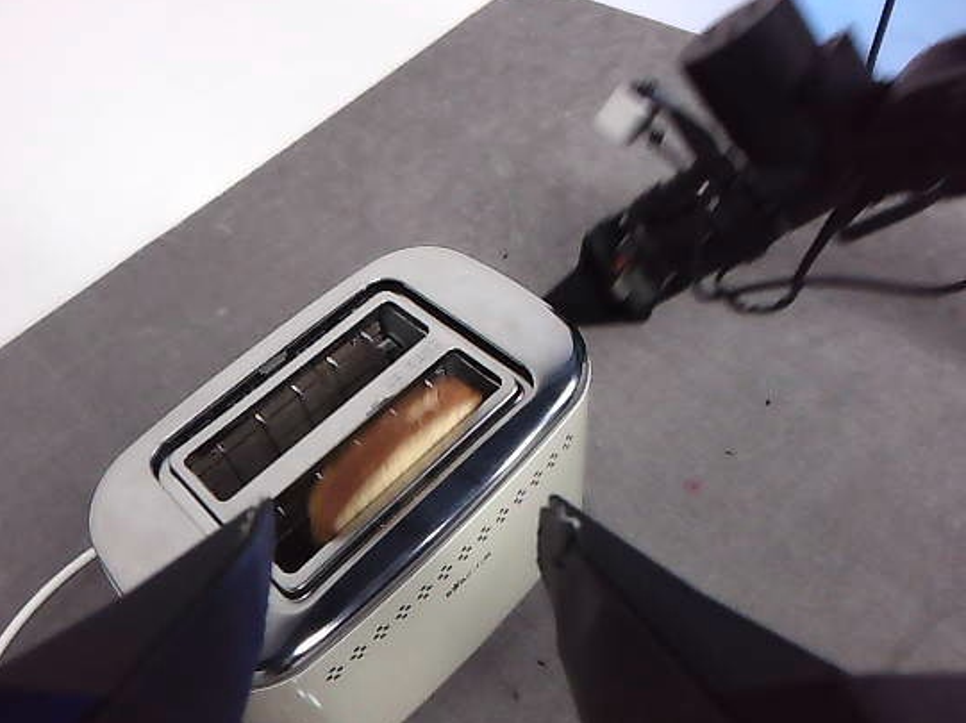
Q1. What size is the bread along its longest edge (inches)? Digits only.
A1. 4.1

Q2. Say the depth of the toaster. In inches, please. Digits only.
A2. 14.1

